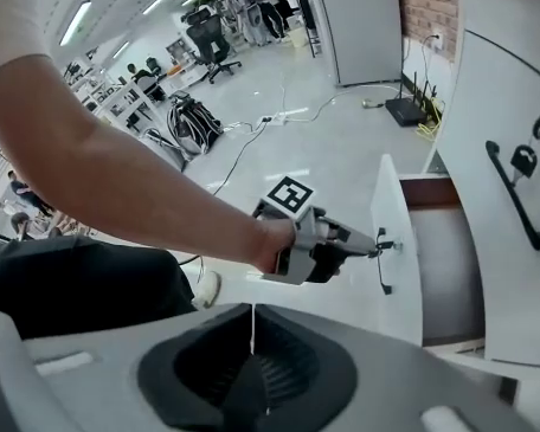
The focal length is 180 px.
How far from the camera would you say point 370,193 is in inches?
29.15

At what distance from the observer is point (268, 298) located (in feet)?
2.139

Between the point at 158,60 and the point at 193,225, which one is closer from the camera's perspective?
the point at 193,225

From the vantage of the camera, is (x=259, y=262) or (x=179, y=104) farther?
(x=179, y=104)

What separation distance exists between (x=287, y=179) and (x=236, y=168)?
0.893m

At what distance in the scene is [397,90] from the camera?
1017 millimetres

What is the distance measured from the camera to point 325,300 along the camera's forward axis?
23.33 inches

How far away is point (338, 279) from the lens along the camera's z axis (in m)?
0.612

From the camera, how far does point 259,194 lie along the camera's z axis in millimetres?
937

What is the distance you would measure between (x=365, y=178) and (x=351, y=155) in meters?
0.163

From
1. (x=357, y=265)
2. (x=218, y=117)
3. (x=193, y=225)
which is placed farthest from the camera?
(x=218, y=117)

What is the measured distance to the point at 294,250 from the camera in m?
0.253

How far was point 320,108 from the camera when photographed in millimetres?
1155

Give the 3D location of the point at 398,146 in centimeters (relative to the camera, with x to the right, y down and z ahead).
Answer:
(67.7, -36.0, 80.3)

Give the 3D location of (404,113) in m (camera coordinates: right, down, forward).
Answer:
(0.797, -0.594, 0.836)

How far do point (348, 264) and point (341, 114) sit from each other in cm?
96.7

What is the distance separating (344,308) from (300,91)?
1608mm

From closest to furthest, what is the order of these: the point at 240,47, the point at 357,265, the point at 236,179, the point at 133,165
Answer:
the point at 133,165 < the point at 357,265 < the point at 236,179 < the point at 240,47

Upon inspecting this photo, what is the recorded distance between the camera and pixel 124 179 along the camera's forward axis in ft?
0.435

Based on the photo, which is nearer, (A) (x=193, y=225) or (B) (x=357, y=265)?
(A) (x=193, y=225)

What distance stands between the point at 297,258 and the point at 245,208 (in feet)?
2.289

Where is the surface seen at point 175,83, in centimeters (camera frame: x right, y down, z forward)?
(-187.9, -272.9, 285.8)

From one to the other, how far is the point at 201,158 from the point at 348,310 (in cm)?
136.0
